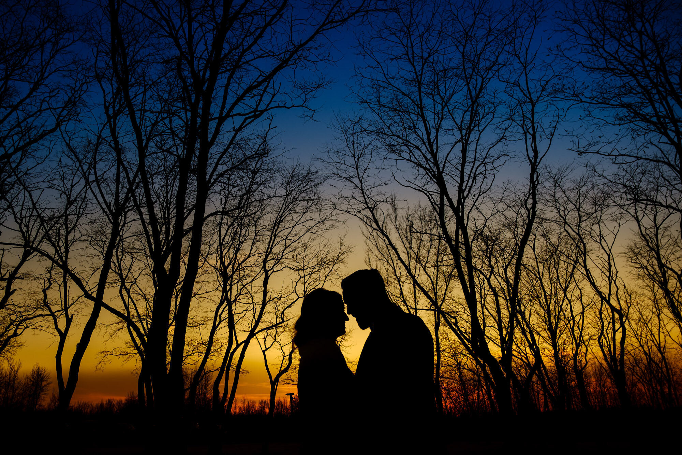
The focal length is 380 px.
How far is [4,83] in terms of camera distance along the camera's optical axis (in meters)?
6.32

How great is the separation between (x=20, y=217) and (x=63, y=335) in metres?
4.76

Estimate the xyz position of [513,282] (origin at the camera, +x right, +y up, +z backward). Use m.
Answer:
(3.58, -1.15, -7.89)

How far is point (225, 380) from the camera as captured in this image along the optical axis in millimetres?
15625

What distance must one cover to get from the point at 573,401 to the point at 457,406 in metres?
9.57

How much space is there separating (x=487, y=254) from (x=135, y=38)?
9.86 m

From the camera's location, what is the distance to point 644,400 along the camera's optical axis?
31.4m

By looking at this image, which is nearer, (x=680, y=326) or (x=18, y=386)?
(x=680, y=326)

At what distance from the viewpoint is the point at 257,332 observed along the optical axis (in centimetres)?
1491

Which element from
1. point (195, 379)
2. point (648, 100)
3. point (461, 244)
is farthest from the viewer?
point (195, 379)

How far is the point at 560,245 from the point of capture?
18.8 metres

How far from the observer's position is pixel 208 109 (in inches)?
181

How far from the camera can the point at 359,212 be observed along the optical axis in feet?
33.5

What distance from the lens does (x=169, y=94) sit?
605 cm

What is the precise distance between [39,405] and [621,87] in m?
40.4

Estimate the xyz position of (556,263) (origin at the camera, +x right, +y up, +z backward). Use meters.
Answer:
(10.92, -1.82, -19.27)

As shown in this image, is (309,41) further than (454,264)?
No

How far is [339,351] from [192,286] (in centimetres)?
260

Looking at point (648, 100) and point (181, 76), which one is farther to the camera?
point (648, 100)

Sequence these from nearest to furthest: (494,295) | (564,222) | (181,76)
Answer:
(181,76)
(494,295)
(564,222)

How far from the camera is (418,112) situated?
27.1 ft

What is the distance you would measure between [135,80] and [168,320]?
4.22 meters

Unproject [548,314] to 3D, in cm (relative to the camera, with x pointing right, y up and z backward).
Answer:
(1098, -463, -2014)
